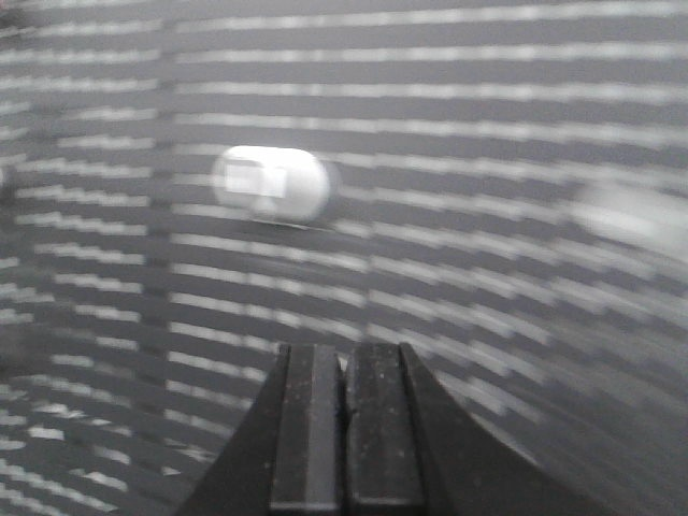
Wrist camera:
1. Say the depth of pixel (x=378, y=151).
0.252 m
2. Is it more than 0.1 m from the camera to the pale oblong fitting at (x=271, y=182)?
yes
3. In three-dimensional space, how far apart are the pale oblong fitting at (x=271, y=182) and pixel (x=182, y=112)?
0.094 m
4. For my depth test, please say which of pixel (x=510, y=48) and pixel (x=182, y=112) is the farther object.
pixel (x=182, y=112)
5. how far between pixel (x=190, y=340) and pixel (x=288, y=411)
0.216 m
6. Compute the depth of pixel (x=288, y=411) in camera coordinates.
0.087 m
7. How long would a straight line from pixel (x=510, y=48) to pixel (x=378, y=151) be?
0.071 m
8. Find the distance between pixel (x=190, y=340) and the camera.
0.289 m
